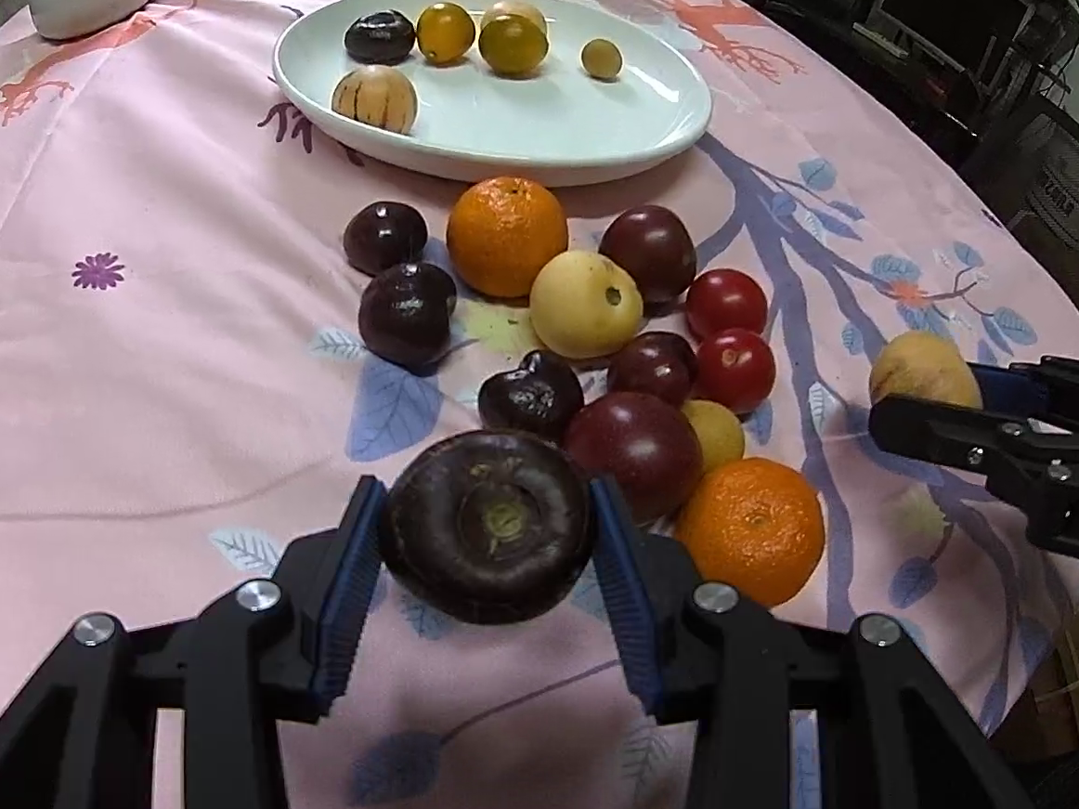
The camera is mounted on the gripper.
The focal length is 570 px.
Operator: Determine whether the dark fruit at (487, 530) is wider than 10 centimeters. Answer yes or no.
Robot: No.
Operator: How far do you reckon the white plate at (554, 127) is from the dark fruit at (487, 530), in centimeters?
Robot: 25.1 centimeters.
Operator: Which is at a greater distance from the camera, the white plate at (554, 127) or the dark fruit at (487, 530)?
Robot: The white plate.
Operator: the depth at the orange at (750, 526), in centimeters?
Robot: 13.6 centimeters.
